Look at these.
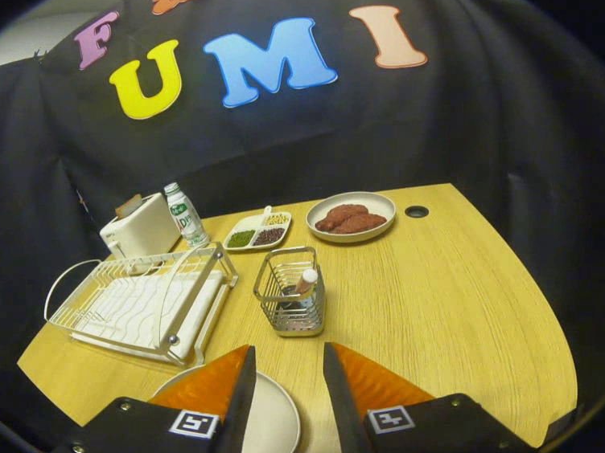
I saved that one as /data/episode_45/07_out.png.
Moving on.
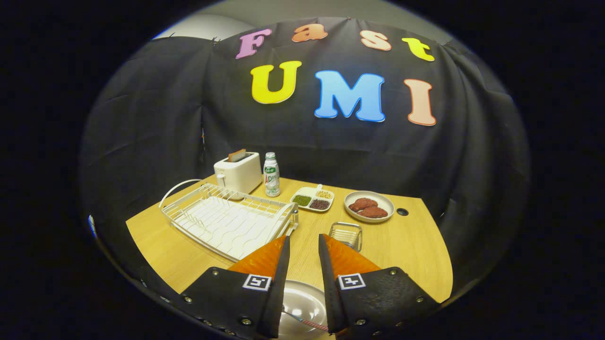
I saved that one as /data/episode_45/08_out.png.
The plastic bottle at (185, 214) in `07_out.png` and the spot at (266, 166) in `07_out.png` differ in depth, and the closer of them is the plastic bottle at (185, 214) in `07_out.png`.
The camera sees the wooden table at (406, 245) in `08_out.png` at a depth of 350mm.
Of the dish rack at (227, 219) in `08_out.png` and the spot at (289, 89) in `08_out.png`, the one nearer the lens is the dish rack at (227, 219) in `08_out.png`.
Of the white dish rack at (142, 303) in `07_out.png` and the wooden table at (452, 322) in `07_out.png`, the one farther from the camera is the white dish rack.
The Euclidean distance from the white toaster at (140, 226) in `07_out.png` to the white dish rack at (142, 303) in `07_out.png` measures 226mm.
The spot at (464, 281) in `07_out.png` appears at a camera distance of 350mm.
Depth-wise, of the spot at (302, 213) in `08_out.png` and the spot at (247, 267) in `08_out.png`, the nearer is the spot at (247, 267) in `08_out.png`.
